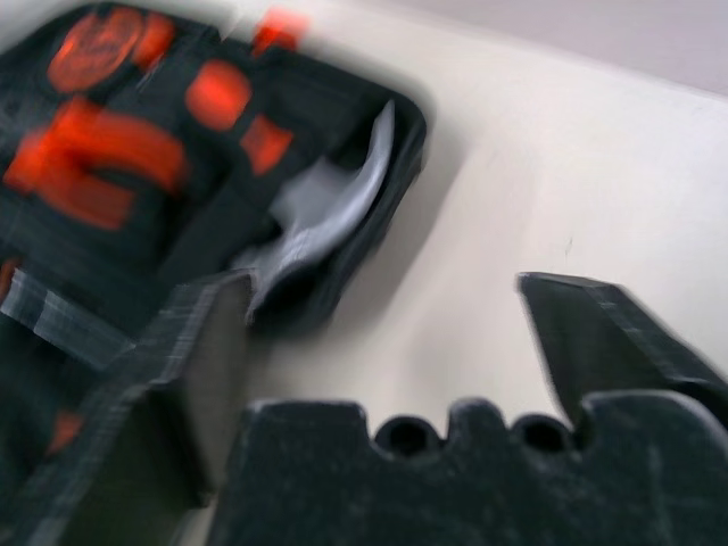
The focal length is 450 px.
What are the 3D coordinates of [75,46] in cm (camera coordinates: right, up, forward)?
(-15.7, 12.4, 24.6)

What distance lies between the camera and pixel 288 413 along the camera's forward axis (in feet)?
0.18

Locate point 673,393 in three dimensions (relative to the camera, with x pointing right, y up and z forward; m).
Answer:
(0.043, -0.017, 0.061)

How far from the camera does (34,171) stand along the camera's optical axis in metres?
0.21

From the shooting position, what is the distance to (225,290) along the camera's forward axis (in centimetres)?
8.5

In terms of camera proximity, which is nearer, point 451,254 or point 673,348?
point 673,348

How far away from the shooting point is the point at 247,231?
0.595 feet

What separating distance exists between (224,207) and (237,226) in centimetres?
1.1

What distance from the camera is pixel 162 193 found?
19.8 centimetres

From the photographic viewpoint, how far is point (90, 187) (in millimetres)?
202

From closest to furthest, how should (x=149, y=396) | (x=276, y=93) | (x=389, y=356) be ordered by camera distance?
1. (x=149, y=396)
2. (x=389, y=356)
3. (x=276, y=93)

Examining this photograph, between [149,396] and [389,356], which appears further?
[389,356]

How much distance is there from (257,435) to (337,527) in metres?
0.01

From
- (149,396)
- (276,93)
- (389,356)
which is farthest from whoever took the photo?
(276,93)

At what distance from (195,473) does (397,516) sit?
4.1 cm

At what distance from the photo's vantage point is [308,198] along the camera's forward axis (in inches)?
7.36

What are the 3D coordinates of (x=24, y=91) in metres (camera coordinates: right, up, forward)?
(-0.173, 0.092, 0.231)

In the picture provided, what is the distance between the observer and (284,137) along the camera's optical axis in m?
0.20

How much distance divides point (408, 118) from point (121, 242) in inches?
5.31

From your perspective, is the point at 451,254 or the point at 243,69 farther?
the point at 243,69

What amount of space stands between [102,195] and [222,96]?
0.07m

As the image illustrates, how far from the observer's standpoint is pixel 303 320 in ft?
0.55

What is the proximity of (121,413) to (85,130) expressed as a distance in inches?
7.88
